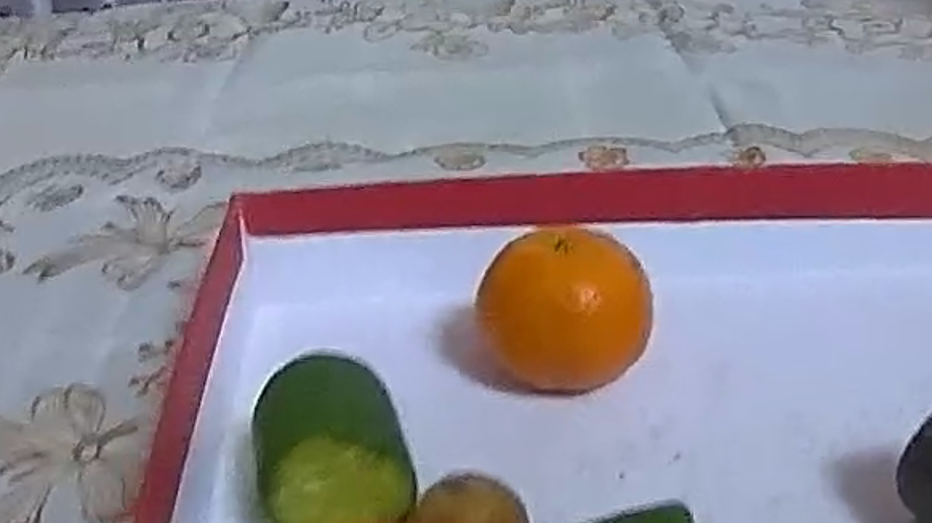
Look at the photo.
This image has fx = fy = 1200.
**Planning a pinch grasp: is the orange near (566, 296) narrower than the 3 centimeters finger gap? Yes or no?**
No

